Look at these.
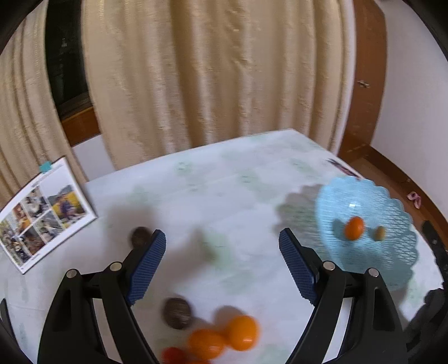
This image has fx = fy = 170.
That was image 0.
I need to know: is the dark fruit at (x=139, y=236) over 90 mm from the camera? Yes.
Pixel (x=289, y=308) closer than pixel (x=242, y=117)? Yes.
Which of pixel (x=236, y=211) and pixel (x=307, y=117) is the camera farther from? pixel (x=307, y=117)
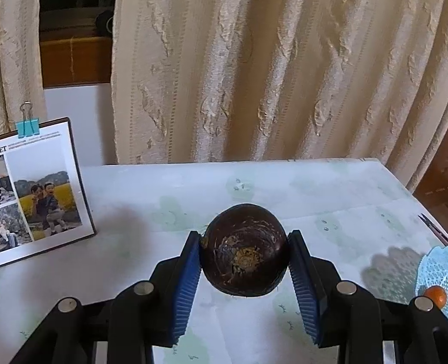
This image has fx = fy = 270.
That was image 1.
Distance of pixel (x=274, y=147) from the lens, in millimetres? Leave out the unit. 757
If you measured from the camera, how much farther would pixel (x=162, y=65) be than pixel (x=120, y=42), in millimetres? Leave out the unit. 100
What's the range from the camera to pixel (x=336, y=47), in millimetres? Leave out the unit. 507
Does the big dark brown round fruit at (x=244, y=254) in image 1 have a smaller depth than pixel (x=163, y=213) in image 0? Yes.
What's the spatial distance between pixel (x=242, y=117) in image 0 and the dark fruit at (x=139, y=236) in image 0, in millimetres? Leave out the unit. 530
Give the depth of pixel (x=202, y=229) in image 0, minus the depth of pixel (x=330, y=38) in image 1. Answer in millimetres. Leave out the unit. -253
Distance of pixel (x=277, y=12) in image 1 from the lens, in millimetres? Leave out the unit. 437
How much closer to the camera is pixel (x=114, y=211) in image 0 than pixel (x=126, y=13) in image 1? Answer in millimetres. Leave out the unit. 93
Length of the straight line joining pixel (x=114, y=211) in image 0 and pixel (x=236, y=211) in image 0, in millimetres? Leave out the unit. 235
